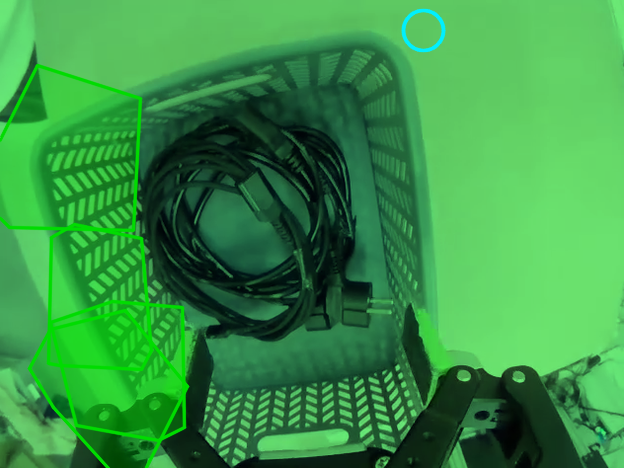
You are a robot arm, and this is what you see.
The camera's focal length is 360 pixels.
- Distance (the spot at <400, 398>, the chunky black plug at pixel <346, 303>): 0.12 m
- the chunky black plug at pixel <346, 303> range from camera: 0.27 m
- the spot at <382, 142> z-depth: 0.23 m
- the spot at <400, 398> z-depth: 0.31 m
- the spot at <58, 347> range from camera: 1.50 m
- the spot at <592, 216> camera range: 0.30 m
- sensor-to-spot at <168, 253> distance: 0.29 m
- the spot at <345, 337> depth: 0.34 m
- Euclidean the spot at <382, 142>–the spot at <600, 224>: 0.29 m
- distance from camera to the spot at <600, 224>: 0.30 m
